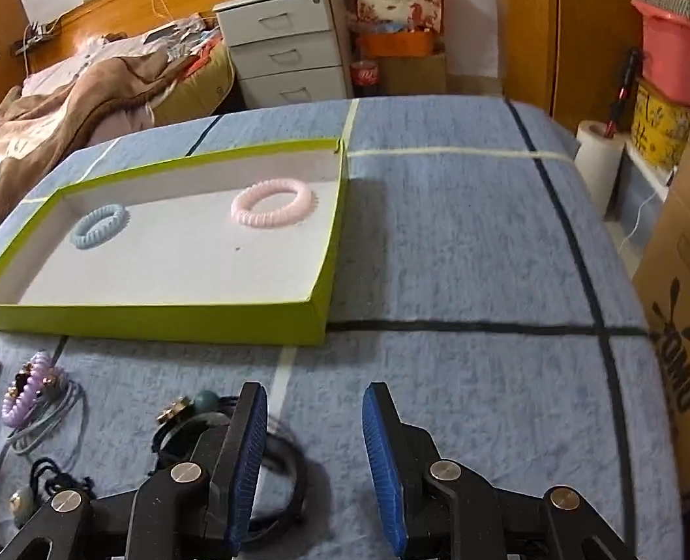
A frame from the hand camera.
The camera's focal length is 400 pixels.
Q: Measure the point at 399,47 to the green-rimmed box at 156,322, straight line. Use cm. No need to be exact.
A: 151 cm.
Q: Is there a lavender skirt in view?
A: No.
